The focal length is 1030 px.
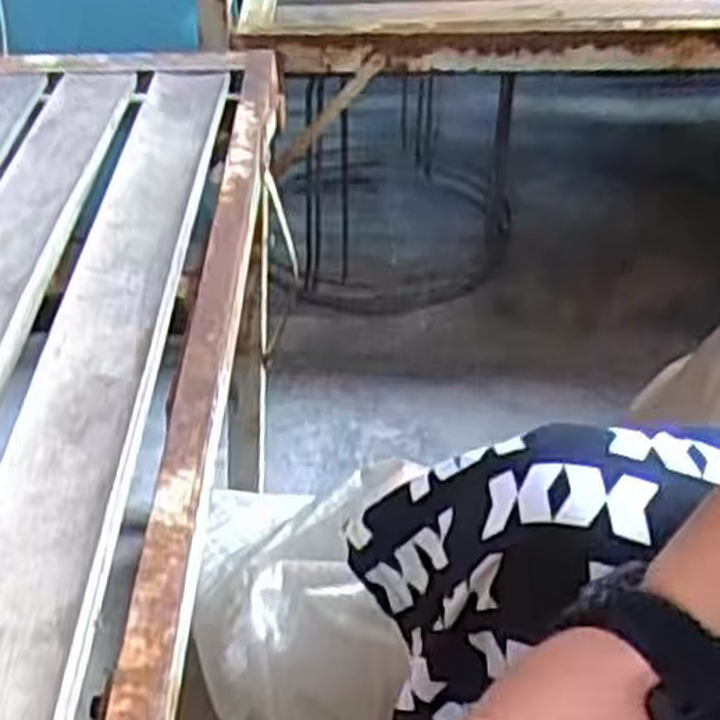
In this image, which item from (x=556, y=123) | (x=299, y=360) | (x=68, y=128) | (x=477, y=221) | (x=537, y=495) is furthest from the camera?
(x=556, y=123)

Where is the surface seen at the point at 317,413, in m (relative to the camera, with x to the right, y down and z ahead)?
(-0.045, 0.055, 1.076)

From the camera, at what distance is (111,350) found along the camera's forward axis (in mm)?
517

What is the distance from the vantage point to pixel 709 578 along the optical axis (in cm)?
30.1

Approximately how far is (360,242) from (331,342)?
235 millimetres

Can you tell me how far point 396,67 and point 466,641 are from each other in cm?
69.2

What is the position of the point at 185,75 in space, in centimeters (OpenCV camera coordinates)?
(-13.3, -21.7, 76.8)

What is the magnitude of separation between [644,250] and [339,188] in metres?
0.41

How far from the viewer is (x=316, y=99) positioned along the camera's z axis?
3.293ft

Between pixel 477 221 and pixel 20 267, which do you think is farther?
pixel 477 221

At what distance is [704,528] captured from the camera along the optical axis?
0.32 metres

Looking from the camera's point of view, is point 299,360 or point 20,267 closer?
point 20,267

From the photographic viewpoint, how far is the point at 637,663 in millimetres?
276

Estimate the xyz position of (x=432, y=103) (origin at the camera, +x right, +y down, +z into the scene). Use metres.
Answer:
(0.111, -0.400, 1.612)

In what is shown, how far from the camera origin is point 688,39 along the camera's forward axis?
98.8 centimetres

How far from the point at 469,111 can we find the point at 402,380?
641 millimetres

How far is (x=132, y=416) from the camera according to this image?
486mm

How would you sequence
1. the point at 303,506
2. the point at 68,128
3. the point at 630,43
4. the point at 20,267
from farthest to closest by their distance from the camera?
1. the point at 630,43
2. the point at 303,506
3. the point at 68,128
4. the point at 20,267

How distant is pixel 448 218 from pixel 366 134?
26.6 cm

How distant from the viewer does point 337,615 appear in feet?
2.25

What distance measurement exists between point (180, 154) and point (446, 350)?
564 millimetres

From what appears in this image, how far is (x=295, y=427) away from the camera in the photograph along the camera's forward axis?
1.06m

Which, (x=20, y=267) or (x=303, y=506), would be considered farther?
(x=303, y=506)
